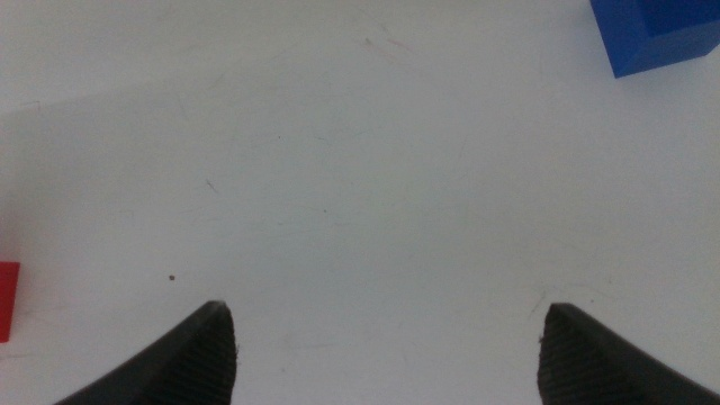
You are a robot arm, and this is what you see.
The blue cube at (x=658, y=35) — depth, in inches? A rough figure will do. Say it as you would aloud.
nine inches
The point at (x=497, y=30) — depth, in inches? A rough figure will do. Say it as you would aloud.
twelve inches
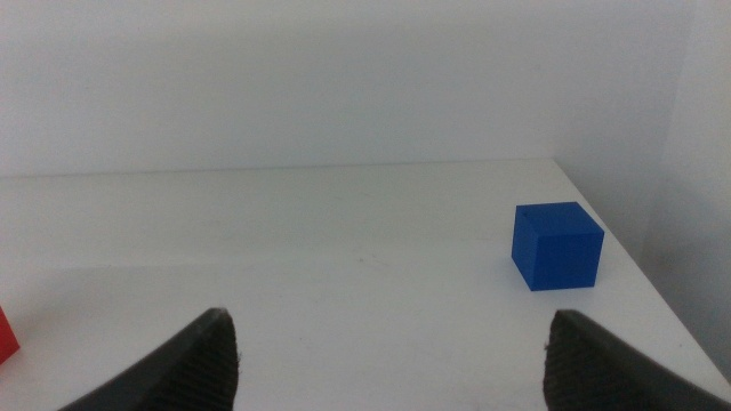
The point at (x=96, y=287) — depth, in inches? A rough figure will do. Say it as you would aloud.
seventeen inches
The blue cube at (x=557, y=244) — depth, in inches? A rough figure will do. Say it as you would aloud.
fifteen inches
